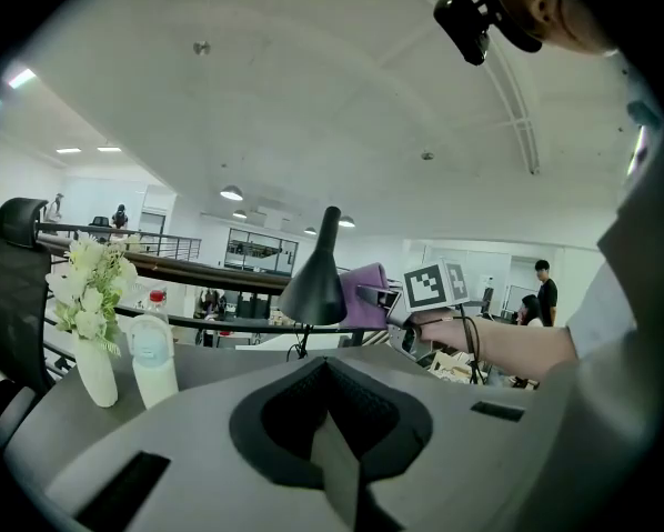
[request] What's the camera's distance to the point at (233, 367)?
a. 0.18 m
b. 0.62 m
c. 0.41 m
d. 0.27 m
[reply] c. 0.41 m
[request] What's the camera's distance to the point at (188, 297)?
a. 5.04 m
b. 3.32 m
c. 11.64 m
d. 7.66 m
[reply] a. 5.04 m
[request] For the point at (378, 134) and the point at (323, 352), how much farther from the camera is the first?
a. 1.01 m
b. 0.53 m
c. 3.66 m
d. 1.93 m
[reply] d. 1.93 m
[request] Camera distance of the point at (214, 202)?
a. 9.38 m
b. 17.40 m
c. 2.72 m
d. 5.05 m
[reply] d. 5.05 m
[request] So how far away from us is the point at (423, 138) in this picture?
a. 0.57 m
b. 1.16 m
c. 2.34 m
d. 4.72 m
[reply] c. 2.34 m
